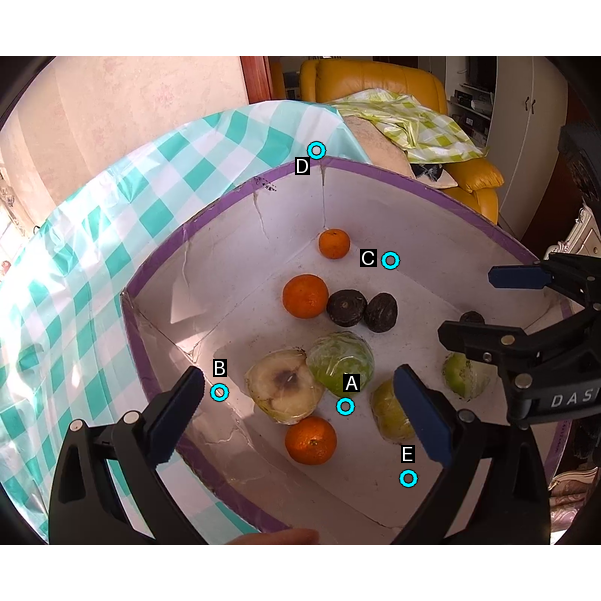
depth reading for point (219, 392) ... 204 millimetres
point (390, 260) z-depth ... 263 millimetres
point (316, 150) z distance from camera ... 234 millimetres
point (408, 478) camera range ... 145 millimetres
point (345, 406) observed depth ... 190 millimetres
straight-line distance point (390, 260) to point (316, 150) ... 161 millimetres
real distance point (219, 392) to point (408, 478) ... 197 millimetres
